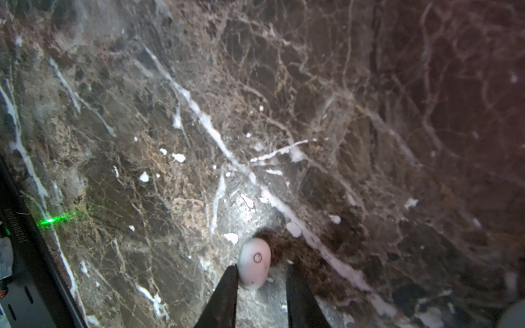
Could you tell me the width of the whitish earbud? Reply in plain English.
The real width of the whitish earbud is roughly 0.6 in.

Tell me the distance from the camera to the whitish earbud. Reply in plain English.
The camera's distance to the whitish earbud comes out to 3.5 in.

